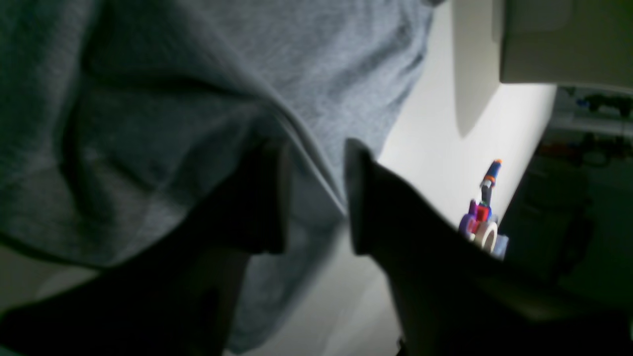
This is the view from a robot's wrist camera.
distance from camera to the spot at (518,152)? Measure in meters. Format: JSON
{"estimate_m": 0.918}

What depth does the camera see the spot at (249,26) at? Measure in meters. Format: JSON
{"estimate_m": 0.151}

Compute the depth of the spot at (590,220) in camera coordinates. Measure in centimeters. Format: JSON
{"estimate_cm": 291.9}

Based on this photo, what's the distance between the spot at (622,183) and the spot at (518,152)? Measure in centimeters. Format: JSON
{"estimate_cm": 313.5}

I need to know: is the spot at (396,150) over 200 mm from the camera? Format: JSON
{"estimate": true}

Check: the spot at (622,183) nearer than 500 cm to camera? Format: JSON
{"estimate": true}

